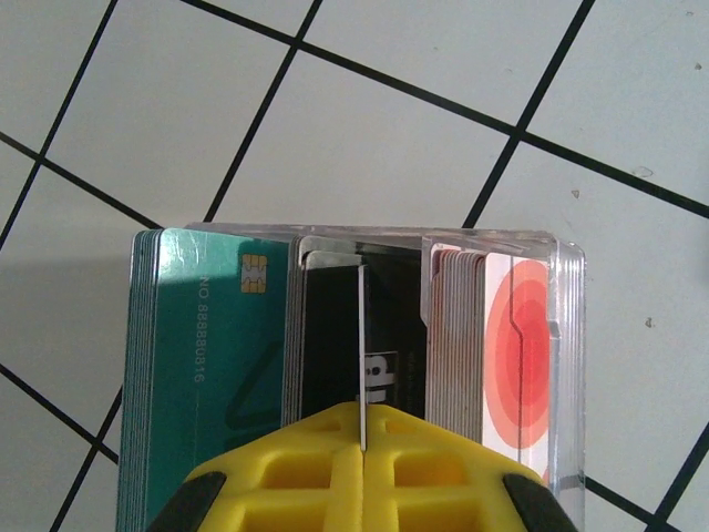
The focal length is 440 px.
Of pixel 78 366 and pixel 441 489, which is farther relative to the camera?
pixel 78 366

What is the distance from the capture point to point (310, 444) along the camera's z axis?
73mm

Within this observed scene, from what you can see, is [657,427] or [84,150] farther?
[84,150]

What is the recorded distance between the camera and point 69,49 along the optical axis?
216 mm

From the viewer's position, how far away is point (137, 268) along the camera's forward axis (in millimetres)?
107

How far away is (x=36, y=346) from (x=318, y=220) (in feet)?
0.504

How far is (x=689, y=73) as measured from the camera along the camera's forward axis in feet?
0.490

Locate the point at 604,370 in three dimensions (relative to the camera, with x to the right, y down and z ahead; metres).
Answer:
(0.087, 0.035, 0.150)

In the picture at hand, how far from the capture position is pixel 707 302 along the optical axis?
14.4cm

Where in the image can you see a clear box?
(565, 333)

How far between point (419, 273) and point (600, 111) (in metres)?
0.099

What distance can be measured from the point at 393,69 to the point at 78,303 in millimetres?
178

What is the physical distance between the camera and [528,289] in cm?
12.0

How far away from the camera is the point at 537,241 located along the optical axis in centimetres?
15.7

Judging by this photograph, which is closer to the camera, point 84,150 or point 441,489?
point 441,489

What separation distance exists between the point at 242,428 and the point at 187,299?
39 mm

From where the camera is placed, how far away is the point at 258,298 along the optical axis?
0.124 metres

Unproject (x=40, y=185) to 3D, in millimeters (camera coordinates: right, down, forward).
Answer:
(-155, -41, 215)
